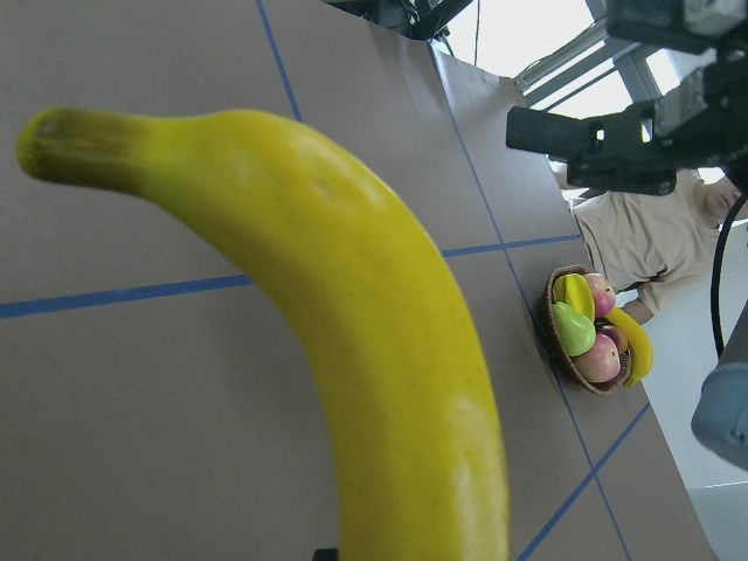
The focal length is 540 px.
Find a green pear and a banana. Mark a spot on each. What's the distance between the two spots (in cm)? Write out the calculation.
Green pear: pixel (575, 327), depth ~ 87.7 cm
Banana: pixel (305, 219), depth ~ 11.7 cm
Gap across the image ~ 35.1 cm
Depth gap = 87.7 - 11.7 = 76.0 cm
Distance = sqrt(gap across the image**2 + depth gap**2) = sqrt(35.1**2 + 76.0**2) = 83.7 cm
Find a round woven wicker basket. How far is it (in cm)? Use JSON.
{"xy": [549, 333], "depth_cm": 89.5}
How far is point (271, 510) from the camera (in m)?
0.446
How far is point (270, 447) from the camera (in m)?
0.465
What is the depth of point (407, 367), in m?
0.118
